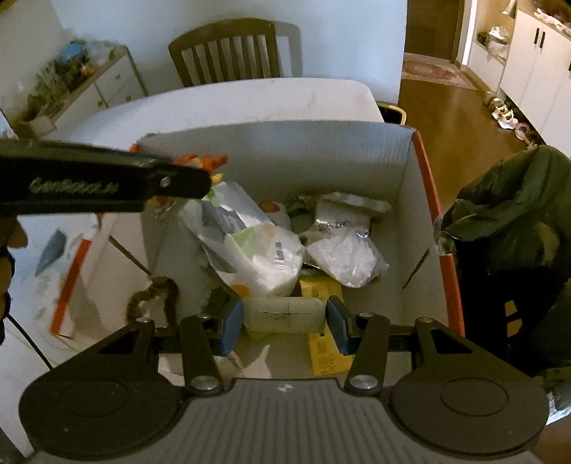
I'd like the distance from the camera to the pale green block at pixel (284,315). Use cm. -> 13.4 cm
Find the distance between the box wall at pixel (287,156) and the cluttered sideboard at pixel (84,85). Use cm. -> 114.7 cm
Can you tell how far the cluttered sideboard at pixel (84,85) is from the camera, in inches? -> 31.0 in
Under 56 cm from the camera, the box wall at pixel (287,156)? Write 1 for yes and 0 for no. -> 1
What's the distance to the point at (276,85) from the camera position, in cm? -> 47.9 cm
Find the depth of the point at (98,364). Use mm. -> 54 mm
